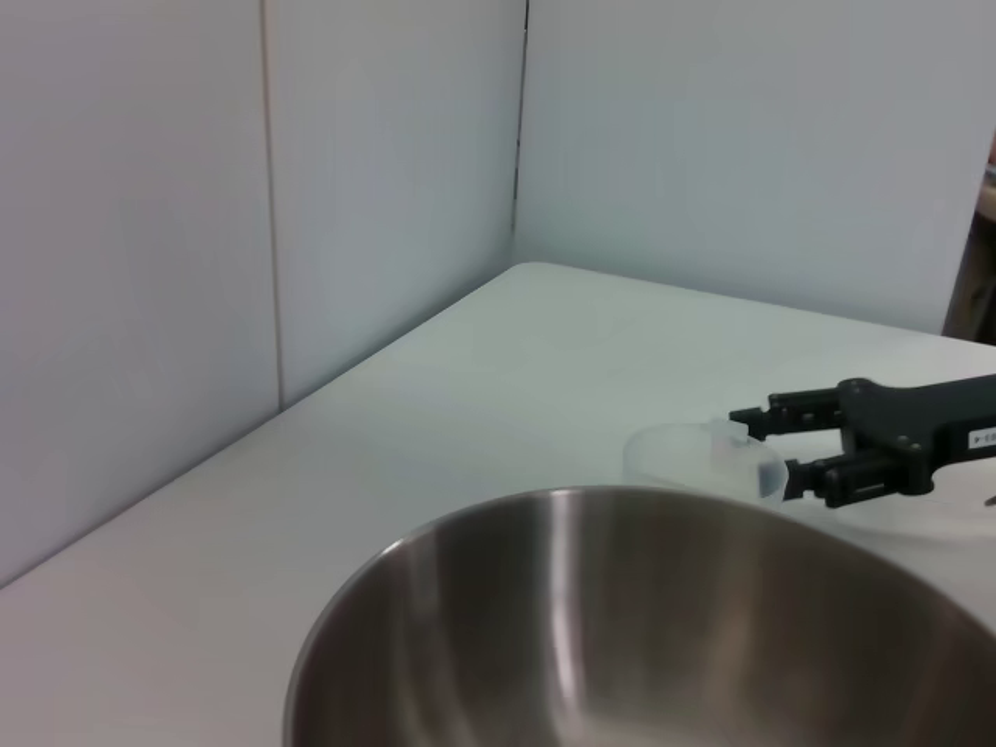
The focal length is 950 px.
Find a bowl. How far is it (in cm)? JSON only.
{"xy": [623, 624], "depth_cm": 37.1}
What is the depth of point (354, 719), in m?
0.298
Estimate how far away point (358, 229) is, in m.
0.656
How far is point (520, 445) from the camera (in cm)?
58.0
